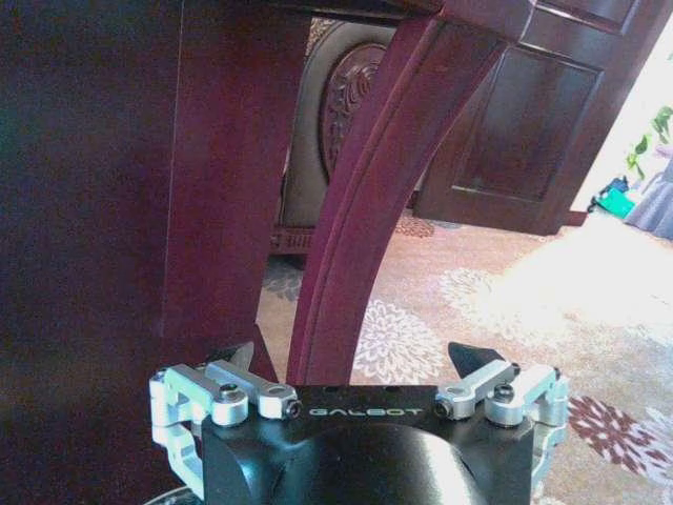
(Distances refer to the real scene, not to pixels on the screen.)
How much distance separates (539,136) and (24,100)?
192.3 centimetres

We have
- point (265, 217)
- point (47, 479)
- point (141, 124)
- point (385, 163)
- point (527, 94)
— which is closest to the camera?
point (385, 163)

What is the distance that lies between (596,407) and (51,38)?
1.304m

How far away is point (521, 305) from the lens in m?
1.390

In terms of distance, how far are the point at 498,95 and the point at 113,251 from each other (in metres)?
1.655

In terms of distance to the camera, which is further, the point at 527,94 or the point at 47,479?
the point at 527,94

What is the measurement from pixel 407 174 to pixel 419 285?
1044 millimetres

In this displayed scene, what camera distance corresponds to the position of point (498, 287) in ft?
4.807

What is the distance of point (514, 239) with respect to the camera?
6.488 feet

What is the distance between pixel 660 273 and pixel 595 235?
16.19 inches

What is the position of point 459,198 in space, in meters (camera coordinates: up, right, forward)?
(0.269, 0.601, 1.933)

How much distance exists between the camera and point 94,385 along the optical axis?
643 mm

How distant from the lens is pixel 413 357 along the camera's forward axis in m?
1.014

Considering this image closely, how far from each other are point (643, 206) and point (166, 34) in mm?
3252

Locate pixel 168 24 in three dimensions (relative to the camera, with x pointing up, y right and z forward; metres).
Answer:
(0.319, -0.225, 0.564)

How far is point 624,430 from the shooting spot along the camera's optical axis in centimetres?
96.1

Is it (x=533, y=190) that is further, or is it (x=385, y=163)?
(x=533, y=190)

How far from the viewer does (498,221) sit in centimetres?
203.9

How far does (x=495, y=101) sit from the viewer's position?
1.747 meters

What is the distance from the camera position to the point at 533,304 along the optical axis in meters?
1.413

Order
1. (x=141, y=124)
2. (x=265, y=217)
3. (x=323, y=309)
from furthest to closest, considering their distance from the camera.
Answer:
(x=265, y=217) → (x=141, y=124) → (x=323, y=309)

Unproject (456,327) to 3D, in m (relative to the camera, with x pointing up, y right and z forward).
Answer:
(-0.207, 0.360, 1.177)
